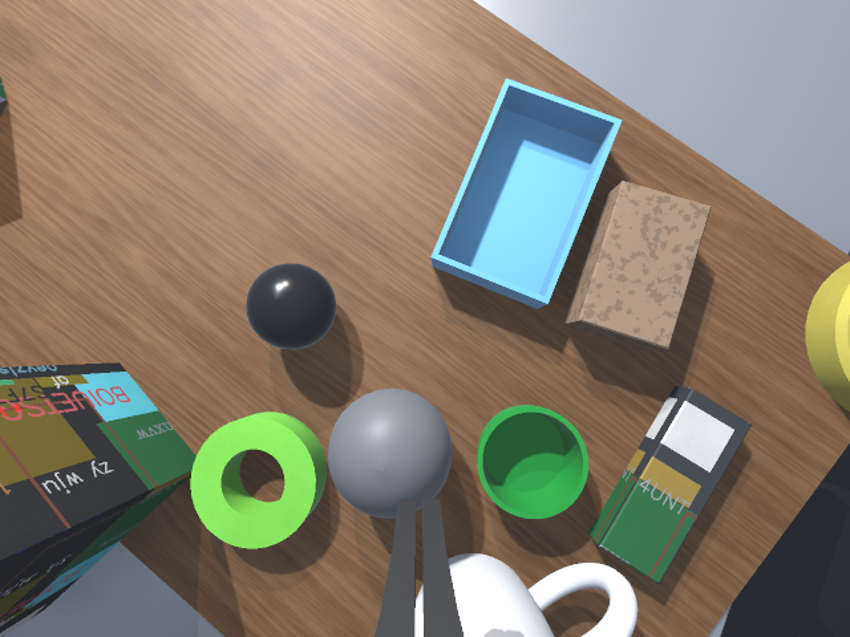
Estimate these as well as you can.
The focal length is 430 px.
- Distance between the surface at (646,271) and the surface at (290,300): 16.3 cm
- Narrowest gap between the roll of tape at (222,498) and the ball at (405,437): 1.3 cm
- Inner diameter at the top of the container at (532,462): 4.6 cm
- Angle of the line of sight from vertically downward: 5°
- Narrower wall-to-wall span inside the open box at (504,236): 5.5 cm
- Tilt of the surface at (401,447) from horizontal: 23°
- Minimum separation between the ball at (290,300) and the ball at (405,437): 3.5 cm
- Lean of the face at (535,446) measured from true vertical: 90°
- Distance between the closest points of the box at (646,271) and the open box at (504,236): 1.0 cm
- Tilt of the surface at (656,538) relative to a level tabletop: 0°
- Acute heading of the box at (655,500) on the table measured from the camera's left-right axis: 58°
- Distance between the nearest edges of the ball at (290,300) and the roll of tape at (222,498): 3.6 cm
